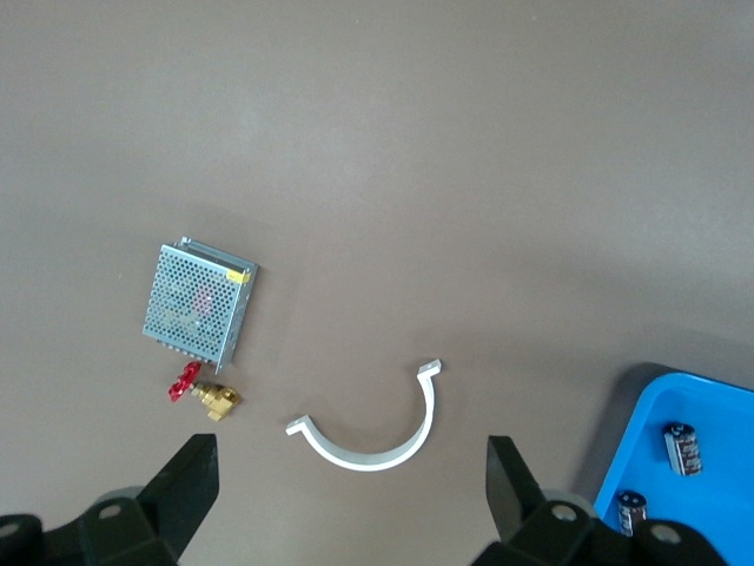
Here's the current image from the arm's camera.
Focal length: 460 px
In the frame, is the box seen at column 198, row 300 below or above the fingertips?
Above

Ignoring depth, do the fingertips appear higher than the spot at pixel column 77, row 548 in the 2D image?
Yes

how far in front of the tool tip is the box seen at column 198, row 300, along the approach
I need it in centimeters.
Approximately 34.9 centimeters

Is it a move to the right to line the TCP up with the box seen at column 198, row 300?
No

